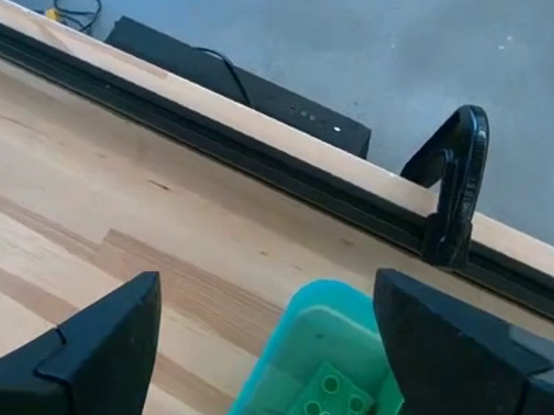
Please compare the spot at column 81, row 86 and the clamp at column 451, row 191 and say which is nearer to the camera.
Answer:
It looks like the clamp at column 451, row 191 is nearer.
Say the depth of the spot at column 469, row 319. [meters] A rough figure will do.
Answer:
Looks like 0.08 m.
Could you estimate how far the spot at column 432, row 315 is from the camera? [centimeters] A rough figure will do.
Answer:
Somewhere near 8 cm.
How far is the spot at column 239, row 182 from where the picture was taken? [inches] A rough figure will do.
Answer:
Looks like 12 in.
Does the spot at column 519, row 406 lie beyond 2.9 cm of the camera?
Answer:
Yes
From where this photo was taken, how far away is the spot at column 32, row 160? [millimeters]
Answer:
I'd estimate 290 mm.
